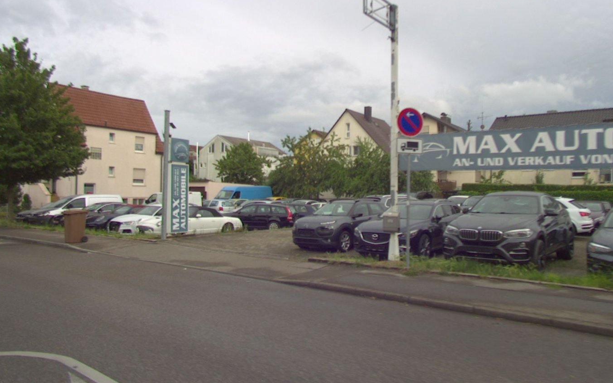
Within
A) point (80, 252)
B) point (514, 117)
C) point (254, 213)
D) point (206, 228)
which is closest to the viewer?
point (80, 252)

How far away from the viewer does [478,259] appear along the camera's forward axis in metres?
9.17

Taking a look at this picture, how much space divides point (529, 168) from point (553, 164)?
0.43 metres

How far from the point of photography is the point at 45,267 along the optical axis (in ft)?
34.0

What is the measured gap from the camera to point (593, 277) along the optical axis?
25.7ft

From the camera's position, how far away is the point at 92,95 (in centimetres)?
4091

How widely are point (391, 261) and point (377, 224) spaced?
1379mm

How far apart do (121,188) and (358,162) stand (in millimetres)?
20599

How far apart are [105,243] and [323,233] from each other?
7608 millimetres

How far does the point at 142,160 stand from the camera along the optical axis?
41.0 metres

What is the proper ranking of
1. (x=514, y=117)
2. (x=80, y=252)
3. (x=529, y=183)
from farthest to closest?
1. (x=514, y=117)
2. (x=529, y=183)
3. (x=80, y=252)

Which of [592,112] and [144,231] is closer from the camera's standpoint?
[144,231]

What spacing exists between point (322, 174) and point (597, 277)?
3160cm

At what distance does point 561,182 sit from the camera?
113 feet

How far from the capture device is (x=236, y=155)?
55.0m

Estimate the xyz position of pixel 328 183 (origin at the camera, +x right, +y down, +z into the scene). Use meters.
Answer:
(1.81, -0.62, 36.14)

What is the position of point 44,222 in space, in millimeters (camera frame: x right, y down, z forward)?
(-11988, 1395, 20828)

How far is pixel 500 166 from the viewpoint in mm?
8945

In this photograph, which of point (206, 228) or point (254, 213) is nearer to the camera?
point (206, 228)

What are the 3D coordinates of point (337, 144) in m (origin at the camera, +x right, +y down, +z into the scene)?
(3.01, -4.45, 43.24)

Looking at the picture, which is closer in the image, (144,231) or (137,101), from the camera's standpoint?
(144,231)

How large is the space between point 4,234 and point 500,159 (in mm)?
19027

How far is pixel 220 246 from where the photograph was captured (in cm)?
1498
